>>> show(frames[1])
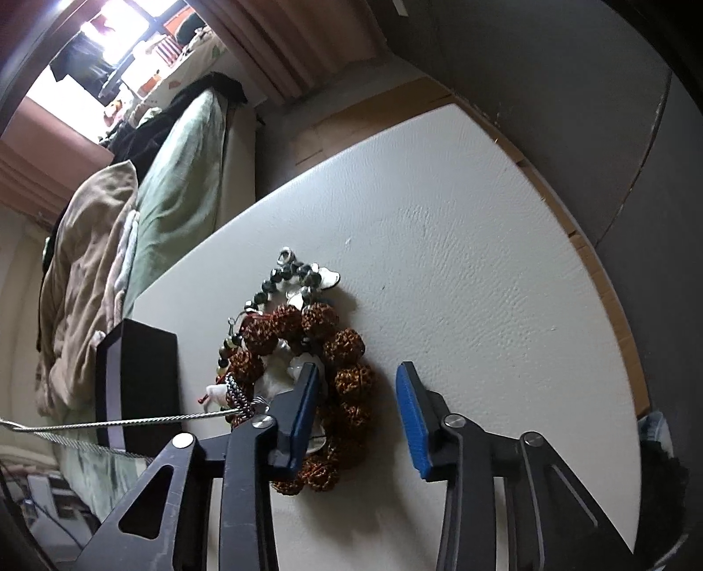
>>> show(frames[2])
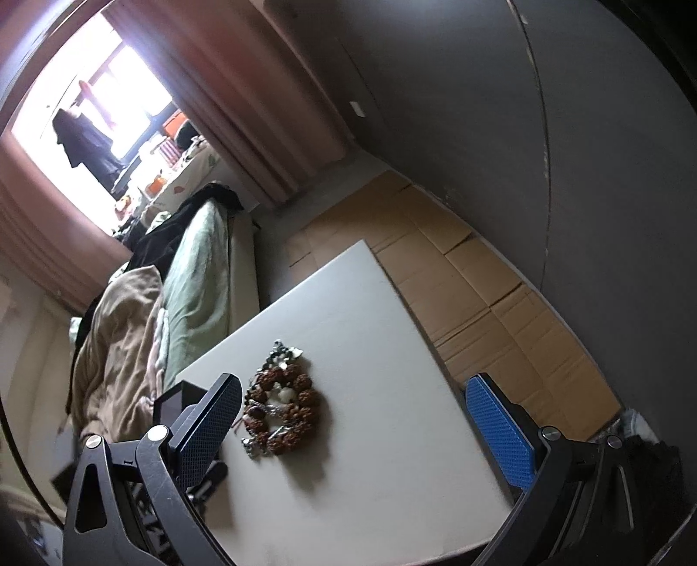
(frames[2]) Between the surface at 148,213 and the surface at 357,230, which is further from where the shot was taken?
The farther one is the surface at 148,213.
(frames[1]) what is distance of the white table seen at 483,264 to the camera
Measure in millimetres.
About 123 millimetres.
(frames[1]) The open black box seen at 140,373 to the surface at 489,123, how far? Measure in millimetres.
Close to 991 millimetres.
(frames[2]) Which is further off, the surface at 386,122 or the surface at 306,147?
The surface at 306,147 lies farther out.
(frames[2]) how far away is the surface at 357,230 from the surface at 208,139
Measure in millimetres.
~967 millimetres
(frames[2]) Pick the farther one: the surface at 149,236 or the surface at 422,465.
I think the surface at 149,236.
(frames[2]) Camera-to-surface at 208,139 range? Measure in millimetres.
Estimated at 1092 millimetres.
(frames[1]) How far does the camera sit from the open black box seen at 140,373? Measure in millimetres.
162 millimetres.
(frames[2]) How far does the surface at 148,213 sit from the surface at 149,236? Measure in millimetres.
Around 576 millimetres, point to point.
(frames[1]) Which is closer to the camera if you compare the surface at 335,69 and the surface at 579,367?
Going with the surface at 579,367.
